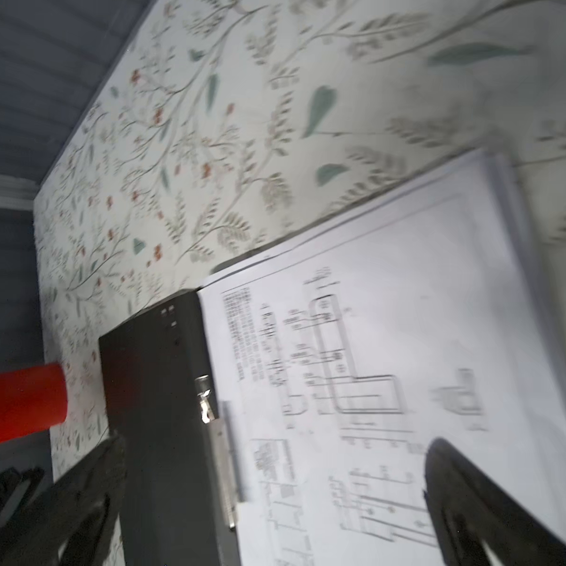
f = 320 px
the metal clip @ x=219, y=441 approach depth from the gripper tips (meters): 0.114
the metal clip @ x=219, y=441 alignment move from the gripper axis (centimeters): left: 4.4 / down: 14.3
